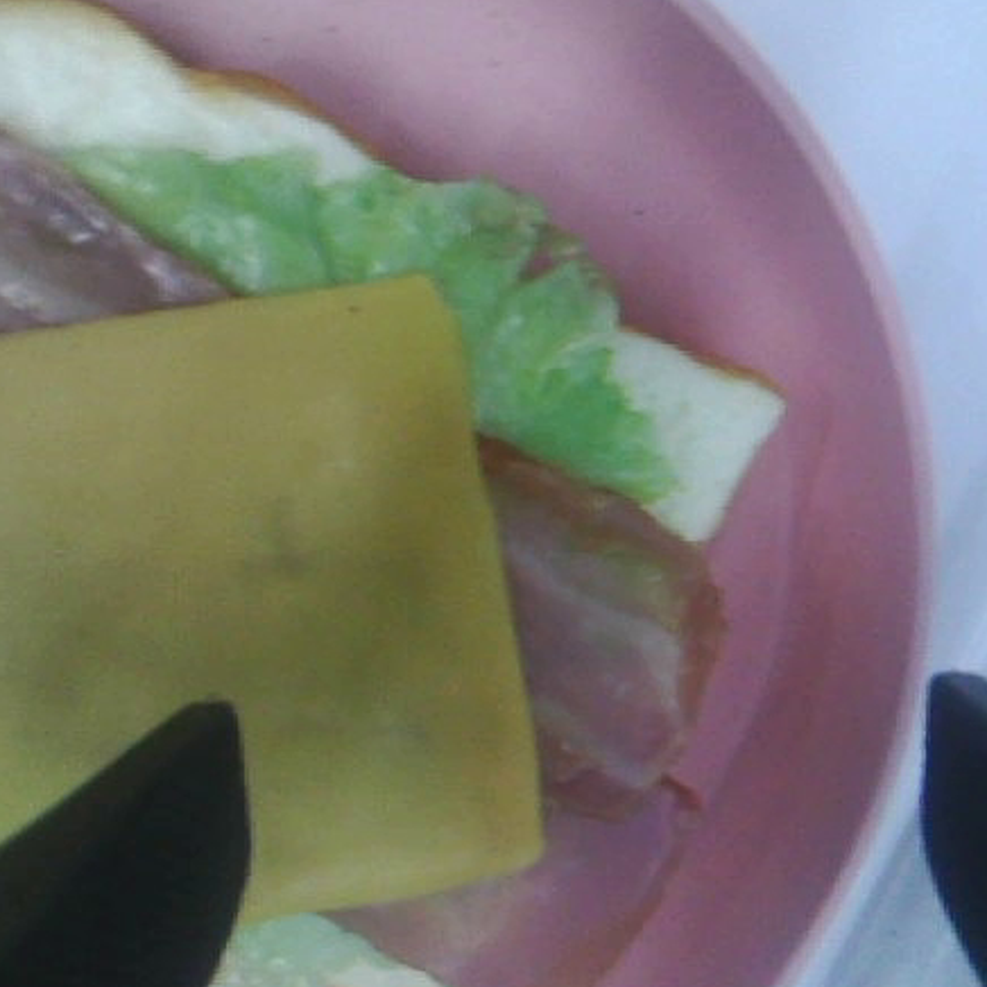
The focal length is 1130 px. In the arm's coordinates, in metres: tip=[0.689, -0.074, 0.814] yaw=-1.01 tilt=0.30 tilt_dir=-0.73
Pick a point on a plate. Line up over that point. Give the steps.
Plate: at (594, 89)
Going straight down, the gripper lands at: (499, 647)
Offset right in the picture ≈ 0.025 m
Offset up in the picture ≈ 0.072 m
Picture right, in the arm's axes = (cos(yaw), sin(yaw)) = (cos(-1.01), sin(-1.01)) = (0.532, -0.847)
Picture up, in the arm's axes = (-sin(yaw), cos(yaw)) = (0.847, 0.532)
Move = offset right × picture right + offset up × picture up = 0.025 × (0.532, -0.847) + 0.072 × (0.847, 0.532) = (0.074, 0.017) m
Goal = tip + move = (0.689, -0.074) + (0.074, 0.017) = (0.763, -0.057) m
Length of the move = √(0.074² + 0.017²) = 0.076 m
Lined up to begin with (within 0.02 m)? 0.076 ≥ 0.02, so no
